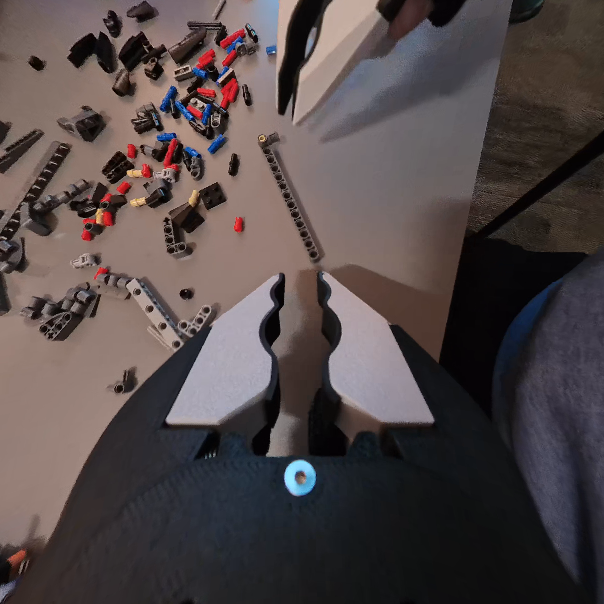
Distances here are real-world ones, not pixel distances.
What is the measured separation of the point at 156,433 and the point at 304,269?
5.12 inches

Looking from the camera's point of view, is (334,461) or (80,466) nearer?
(334,461)

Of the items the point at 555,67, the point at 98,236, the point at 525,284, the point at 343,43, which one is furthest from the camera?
the point at 555,67

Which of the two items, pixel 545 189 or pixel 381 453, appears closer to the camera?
pixel 381 453

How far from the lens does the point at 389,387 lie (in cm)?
7.2

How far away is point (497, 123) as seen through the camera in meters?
1.004

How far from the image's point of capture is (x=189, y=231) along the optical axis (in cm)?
18.6

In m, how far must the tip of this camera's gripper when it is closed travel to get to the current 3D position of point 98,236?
0.167

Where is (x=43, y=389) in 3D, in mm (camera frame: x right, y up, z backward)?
(-179, -61, -176)

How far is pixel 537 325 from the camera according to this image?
0.489ft

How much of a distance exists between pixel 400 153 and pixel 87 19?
1.083 feet

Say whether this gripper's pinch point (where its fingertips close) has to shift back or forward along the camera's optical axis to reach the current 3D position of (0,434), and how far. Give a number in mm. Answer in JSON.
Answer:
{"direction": "forward", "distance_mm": 21}

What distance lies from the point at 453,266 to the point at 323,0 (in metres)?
0.157

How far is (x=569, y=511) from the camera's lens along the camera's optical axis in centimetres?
12.6

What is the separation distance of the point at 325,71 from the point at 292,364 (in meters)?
0.162

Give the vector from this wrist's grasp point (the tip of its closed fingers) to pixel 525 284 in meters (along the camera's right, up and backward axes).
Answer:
(0.229, 0.002, -0.108)

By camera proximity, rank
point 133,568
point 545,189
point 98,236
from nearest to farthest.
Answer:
point 133,568 < point 98,236 < point 545,189

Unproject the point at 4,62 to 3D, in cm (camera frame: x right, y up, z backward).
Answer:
(-28.9, 23.2, -24.6)

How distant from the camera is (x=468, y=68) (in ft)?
0.623

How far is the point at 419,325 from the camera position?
0.519ft

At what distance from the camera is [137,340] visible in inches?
6.92

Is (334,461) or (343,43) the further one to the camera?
(343,43)

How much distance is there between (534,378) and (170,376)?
18.1 centimetres

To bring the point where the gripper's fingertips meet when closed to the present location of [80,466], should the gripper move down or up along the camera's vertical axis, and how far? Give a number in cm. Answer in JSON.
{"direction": "down", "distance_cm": 12.1}

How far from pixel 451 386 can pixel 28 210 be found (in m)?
0.294

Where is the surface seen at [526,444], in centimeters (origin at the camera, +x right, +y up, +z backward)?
(12.7, -8.0, -14.3)

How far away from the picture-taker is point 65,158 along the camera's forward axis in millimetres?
215
